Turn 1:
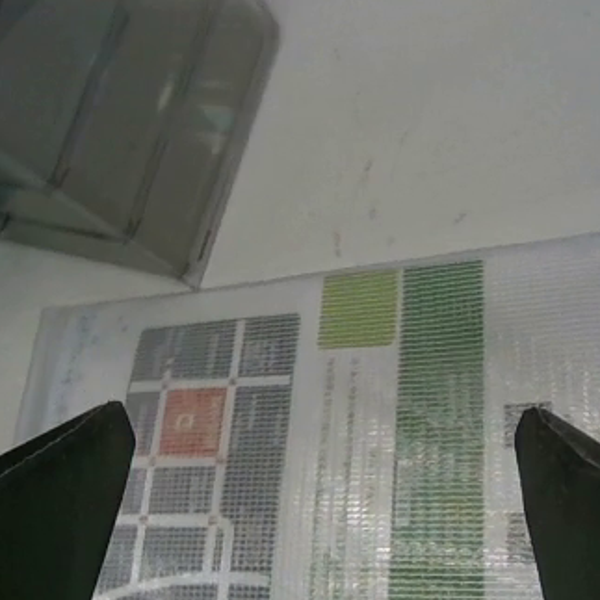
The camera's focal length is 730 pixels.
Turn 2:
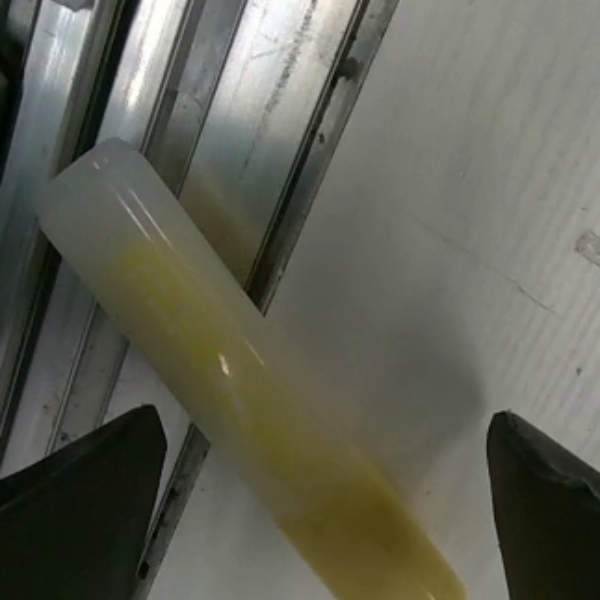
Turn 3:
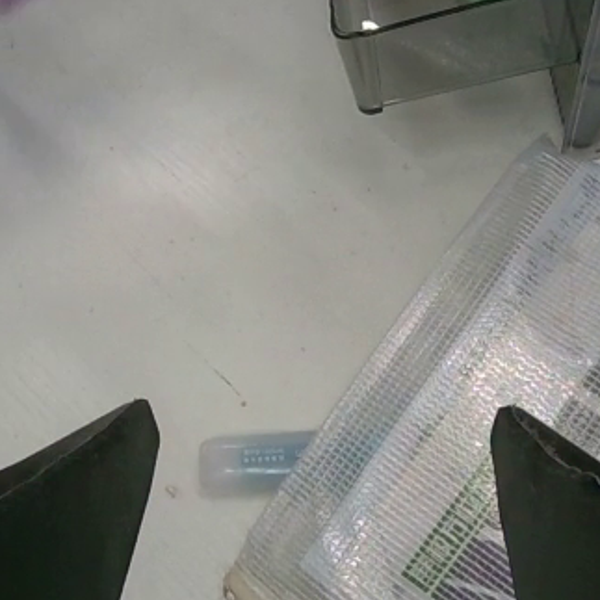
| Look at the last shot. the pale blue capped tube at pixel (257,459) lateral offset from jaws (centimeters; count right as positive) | -3.5 |
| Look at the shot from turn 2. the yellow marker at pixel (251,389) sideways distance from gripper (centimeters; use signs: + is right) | -1.2 |
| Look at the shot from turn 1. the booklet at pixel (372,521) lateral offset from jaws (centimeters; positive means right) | +1.4 |
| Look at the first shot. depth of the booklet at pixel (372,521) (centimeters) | 31.7 |
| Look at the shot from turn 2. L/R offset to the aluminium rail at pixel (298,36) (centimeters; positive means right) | -0.4 |
